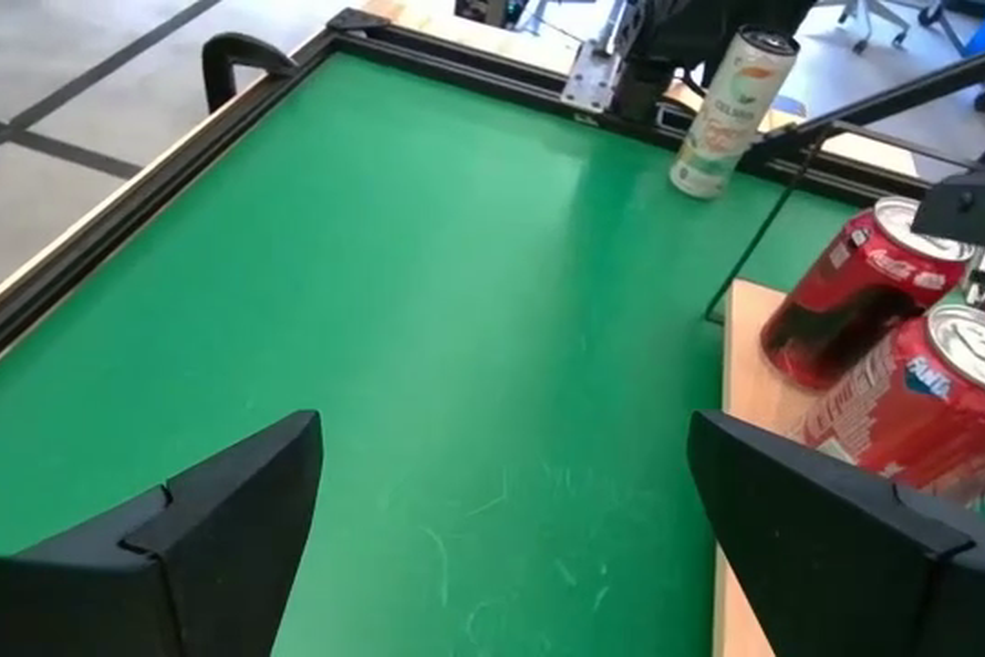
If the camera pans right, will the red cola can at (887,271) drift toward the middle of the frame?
yes
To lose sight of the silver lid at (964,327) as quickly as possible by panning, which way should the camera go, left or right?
left
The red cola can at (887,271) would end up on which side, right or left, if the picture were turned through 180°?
left
